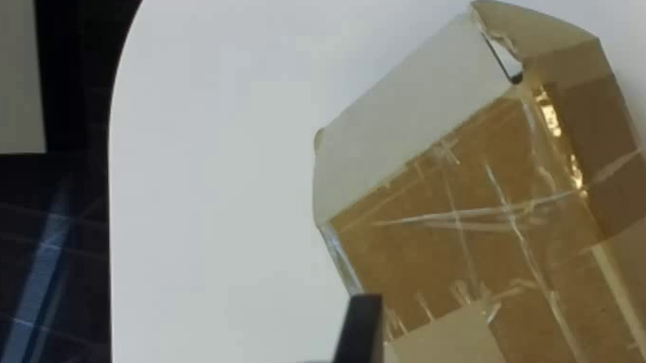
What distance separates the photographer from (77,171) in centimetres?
181.7

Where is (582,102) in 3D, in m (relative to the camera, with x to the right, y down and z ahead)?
(0.083, -0.026, 0.215)

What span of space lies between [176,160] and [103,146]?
138.0cm

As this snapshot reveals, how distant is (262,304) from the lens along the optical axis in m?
0.399

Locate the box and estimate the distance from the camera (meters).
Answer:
(489, 231), 0.222 meters

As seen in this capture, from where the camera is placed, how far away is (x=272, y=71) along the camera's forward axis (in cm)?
38.0

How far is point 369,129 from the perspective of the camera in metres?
0.273

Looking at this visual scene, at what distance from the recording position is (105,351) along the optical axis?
6.029 ft

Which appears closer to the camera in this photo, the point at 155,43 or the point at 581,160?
the point at 581,160

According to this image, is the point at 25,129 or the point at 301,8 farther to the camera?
the point at 25,129

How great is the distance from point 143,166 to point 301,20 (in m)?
0.147

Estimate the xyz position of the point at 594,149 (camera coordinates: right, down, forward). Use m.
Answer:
(0.085, -0.010, 0.210)

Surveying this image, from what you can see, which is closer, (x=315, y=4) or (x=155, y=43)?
(x=315, y=4)

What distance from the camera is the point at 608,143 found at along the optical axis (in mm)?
216

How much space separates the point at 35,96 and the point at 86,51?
0.157m

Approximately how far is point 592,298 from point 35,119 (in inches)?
64.54

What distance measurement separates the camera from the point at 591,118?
21.6cm

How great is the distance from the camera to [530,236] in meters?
0.212
